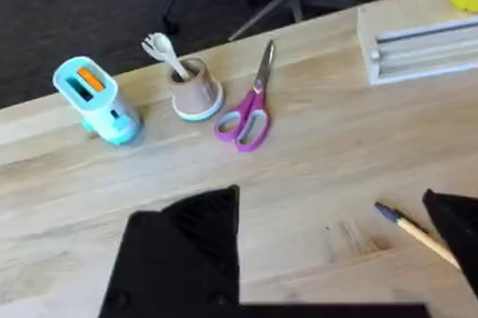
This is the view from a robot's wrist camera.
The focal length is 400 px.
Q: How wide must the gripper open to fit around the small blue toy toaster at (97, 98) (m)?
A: 0.062
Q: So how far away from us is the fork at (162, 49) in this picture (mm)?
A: 550
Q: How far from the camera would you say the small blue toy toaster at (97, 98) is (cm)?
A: 54.1
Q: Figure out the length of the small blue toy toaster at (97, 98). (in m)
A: 0.149
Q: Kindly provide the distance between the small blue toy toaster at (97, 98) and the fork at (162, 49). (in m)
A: 0.110
